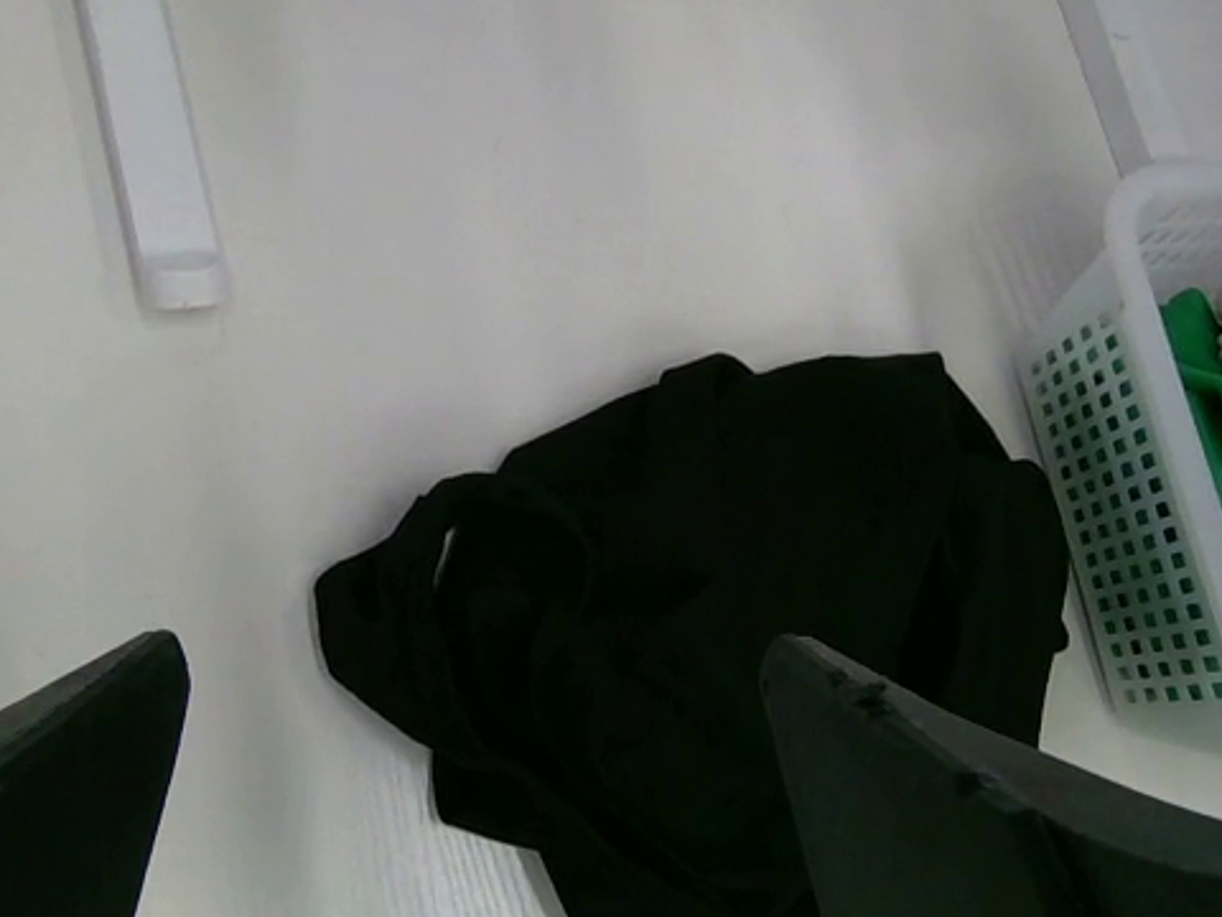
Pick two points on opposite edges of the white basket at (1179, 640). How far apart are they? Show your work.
Physical size ~ 23.7 cm
Edge pixels: (1162, 166), (1162, 732)
Apparent size = 732 - 166 = 566 px
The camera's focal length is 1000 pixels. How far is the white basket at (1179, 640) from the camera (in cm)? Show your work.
Depth = focal length * physical size / apparent size = 1000 * 23.7 / 566 = 41.9 cm
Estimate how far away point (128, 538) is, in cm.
36.6
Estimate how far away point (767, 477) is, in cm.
39.8
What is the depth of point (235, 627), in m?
0.37
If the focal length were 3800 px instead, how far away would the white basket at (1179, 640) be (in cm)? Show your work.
Depth = focal length * physical size / apparent size = 3800 * 23.7 / 566 = 159.1 cm
